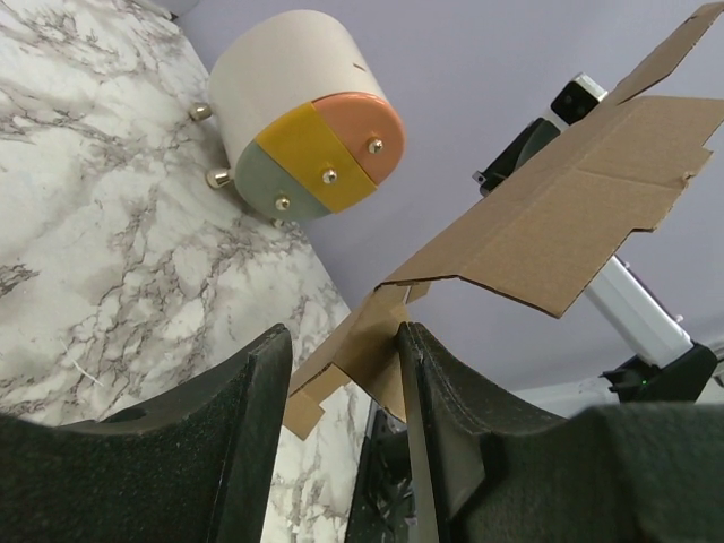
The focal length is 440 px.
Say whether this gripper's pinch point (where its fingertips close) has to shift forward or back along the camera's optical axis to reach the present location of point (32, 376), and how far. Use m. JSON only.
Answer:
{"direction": "forward", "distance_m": 0.112}

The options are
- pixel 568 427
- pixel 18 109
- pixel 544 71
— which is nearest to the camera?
pixel 568 427

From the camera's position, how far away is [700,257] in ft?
2.60

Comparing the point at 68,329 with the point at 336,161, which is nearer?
the point at 68,329

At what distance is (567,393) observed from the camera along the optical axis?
58.6cm

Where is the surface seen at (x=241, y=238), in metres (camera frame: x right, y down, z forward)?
(-0.167, -0.053, 0.594)

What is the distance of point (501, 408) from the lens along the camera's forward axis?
0.249 feet

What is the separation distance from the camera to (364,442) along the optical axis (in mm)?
640

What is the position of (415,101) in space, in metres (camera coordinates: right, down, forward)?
(0.089, -0.317, 0.795)

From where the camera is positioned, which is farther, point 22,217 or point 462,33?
point 462,33

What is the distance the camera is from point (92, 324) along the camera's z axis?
316 millimetres

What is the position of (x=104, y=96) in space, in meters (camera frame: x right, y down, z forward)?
(-0.275, -0.190, 0.461)

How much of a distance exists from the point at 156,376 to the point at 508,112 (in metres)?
0.70

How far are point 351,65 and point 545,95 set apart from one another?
396mm

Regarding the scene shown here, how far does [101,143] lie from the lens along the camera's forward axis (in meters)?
0.42

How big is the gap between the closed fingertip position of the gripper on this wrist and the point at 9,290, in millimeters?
248

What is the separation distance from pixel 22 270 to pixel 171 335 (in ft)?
0.41

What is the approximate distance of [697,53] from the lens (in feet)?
2.34

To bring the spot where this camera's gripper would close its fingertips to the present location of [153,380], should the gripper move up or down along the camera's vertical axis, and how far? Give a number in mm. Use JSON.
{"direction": "down", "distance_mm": 62}

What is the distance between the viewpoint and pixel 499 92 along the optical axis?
0.77 metres

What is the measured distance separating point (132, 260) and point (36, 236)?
0.08 m

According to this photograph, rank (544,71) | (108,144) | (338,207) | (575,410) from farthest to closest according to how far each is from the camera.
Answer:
(544,71)
(338,207)
(575,410)
(108,144)

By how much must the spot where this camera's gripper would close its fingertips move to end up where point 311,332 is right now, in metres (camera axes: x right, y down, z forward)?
(-0.073, 0.062, 0.507)

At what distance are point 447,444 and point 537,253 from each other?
8.4 cm

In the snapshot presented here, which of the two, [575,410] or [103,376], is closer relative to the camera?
[103,376]

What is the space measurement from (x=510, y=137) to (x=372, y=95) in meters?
0.35

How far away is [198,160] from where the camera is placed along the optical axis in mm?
588
